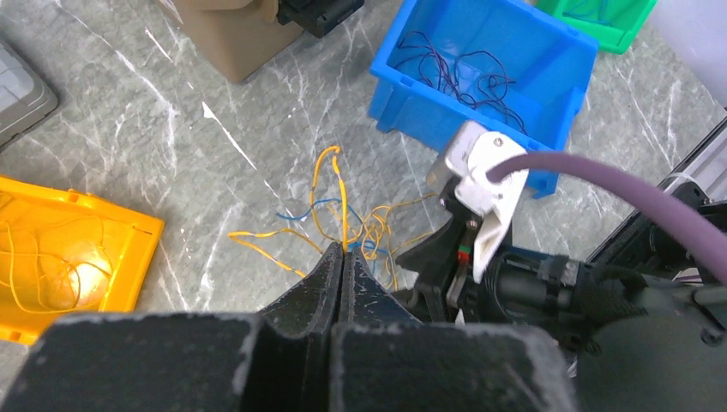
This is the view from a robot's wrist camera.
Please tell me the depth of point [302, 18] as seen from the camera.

About 311mm.

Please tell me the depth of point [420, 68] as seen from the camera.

About 467mm.

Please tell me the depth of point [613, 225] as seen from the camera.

About 477mm.

